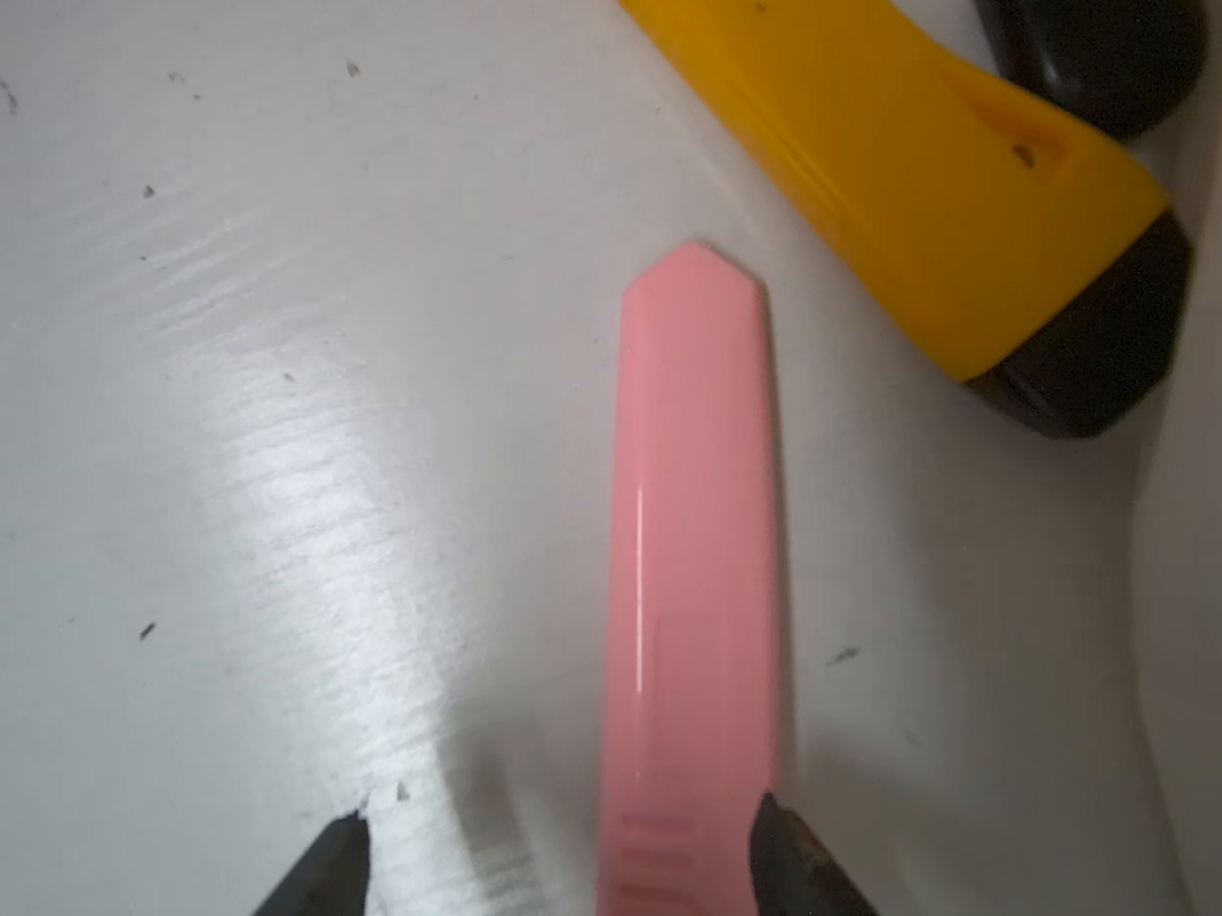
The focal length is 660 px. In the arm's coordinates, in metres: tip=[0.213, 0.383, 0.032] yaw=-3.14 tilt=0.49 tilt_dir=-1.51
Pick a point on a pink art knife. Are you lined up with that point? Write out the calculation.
Pink art knife: pixel (700, 517)
Going straight down, the gripper lands at: (555, 789)
Gap right in the image ≈ 0.024 m
Gap up in the image ≈ 0.046 m
Image right, in the arm's axes = (cos(yaw), sin(yaw)) = (cos(-3.14), sin(-3.14)) = (-1.000, -0.002)
Image up, in the arm's axes = (-sin(yaw), cos(yaw)) = (0.002, -1.000)
Move = gap right × image right + gap up × image up = 0.024 × (-1.000, -0.002) + 0.046 × (0.002, -1.000) = (-0.024, -0.046) m
Goal = tip + move = (0.213, 0.383) + (-0.024, -0.046) = (0.189, 0.337) m
Distance to move = √((-0.024)² + (-0.046)²) = 0.052 m
Lined up (within 0.02 m)? 0.052 ≥ 0.02, so no
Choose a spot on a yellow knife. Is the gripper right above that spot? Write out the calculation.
Yellow knife: pixel (868, 106)
Going straight down, the gripper lands at: (555, 789)
Gap right in the image ≈ 0.047 m
Gap up in the image ≈ 0.104 m
Image right, in the arm's axes = (cos(yaw), sin(yaw)) = (cos(-3.14), sin(-3.14)) = (-1.000, -0.002)
Image up, in the arm's axes = (-sin(yaw), cos(yaw)) = (0.002, -1.000)
Move = gap right × image right + gap up × image up = 0.047 × (-1.000, -0.002) + 0.104 × (0.002, -1.000) = (-0.047, -0.104) m
Goal = tip + move = (0.213, 0.383) + (-0.047, -0.104) = (0.166, 0.279) m
Distance to move = √((-0.047)² + (-0.104)²) = 0.114 m
Lined up (within 0.02 m)? 0.114 ≥ 0.02, so no
